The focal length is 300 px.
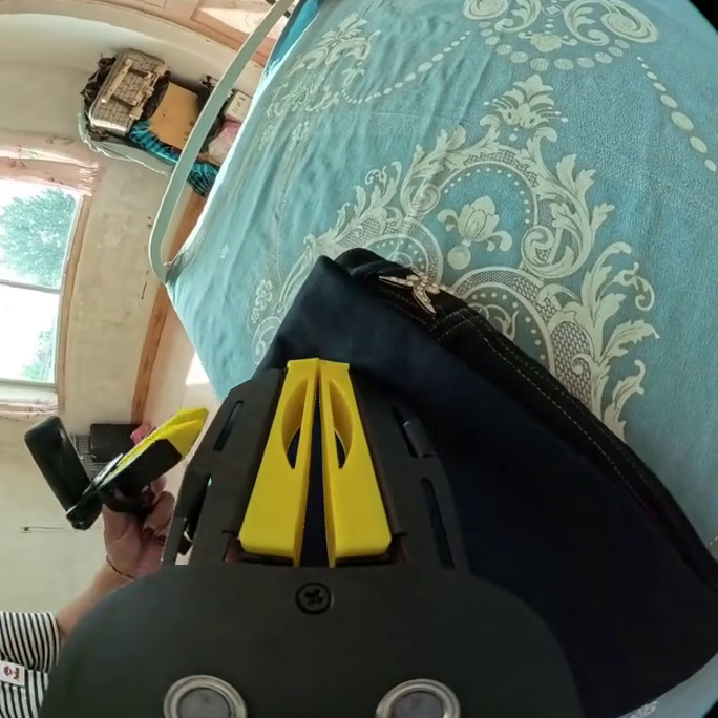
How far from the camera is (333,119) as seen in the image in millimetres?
370

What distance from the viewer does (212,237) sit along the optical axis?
1.865 feet

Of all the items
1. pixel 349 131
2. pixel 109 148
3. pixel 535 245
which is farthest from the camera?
pixel 109 148

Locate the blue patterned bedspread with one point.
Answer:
(648, 122)

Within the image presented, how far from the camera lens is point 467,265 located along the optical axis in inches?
9.32

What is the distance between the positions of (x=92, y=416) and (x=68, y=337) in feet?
4.067

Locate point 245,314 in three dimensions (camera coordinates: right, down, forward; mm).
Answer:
(-179, -72, 441)

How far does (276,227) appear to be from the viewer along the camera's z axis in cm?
41.9

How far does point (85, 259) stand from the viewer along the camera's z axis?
80.17 inches

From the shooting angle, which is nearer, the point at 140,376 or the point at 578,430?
the point at 578,430

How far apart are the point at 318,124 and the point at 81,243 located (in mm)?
3118

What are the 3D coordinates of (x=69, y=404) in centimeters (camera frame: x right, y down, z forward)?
(-362.8, 54.9, 254.8)

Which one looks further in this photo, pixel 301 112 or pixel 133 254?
pixel 133 254

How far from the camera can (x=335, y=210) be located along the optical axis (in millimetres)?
344

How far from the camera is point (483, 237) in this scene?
229 mm

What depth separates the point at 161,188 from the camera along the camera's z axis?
2189mm

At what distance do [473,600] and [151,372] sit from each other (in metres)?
4.080

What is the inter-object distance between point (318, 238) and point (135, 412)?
4.229 meters
